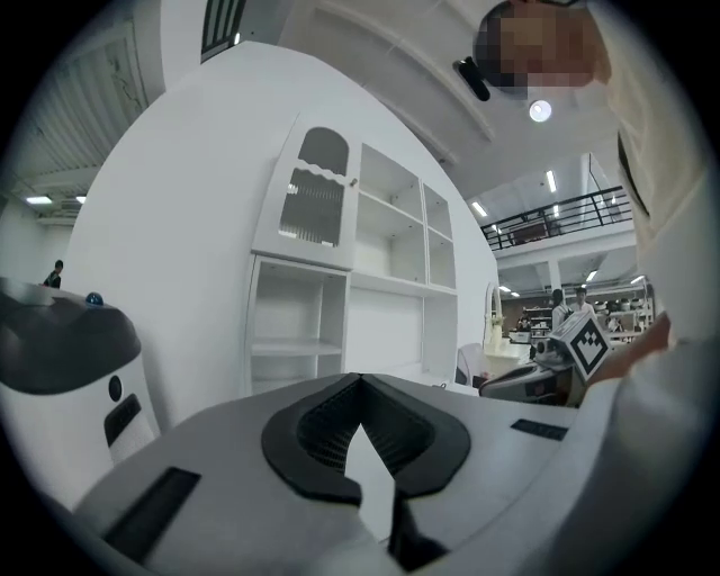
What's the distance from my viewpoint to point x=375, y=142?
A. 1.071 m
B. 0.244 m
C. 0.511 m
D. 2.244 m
A
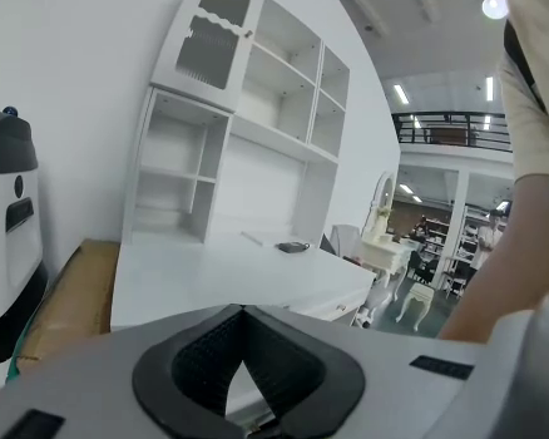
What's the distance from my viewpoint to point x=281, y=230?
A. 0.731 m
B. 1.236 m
B
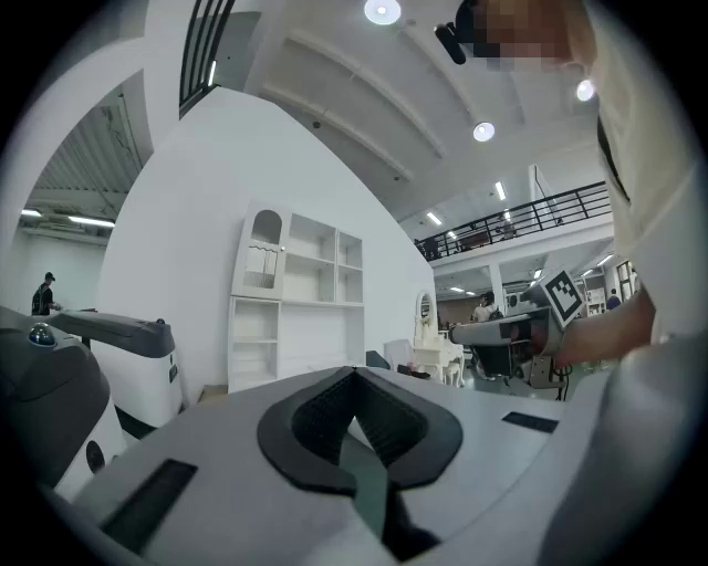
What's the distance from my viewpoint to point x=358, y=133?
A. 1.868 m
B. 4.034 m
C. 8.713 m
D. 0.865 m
B
